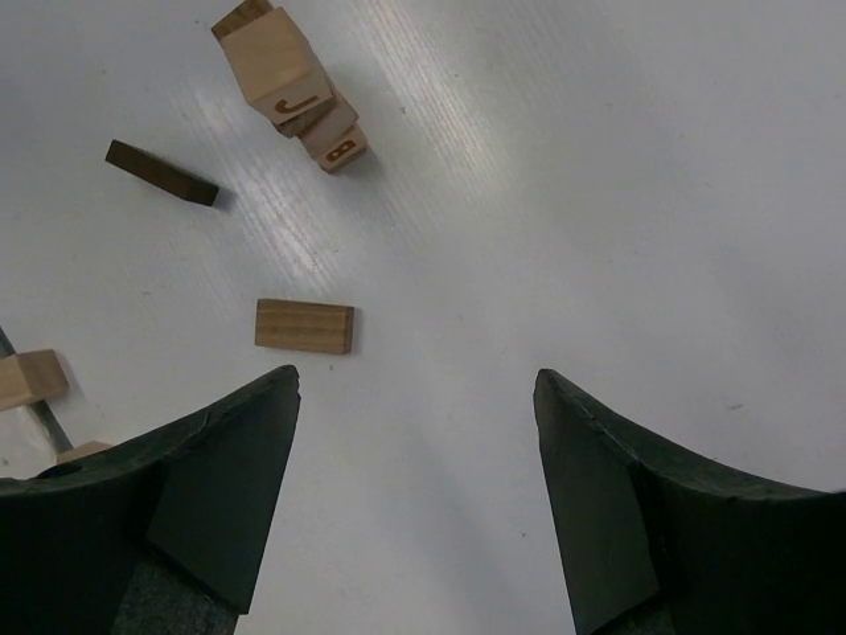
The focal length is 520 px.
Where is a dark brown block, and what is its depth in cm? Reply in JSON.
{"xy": [136, 162], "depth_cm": 31.4}
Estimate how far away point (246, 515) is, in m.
0.11
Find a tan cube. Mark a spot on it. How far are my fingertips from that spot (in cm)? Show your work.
Where the fingertips would meet: pixel (414, 379), depth ≈ 14.9 cm
Tan cube: pixel (33, 377), depth ≈ 33.9 cm
Forward = object depth - fingertip depth = 33.9 - 14.9 = 19.0 cm
Right of the fingertips ≈ -25.8 cm
Down from the fingertips ≈ 2.3 cm
Distance = √(forward² + right² + down²) = √(19.0² + (-25.8)² + 2.3²) = 32.1 cm
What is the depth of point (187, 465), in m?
0.08
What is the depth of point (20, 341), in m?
0.36
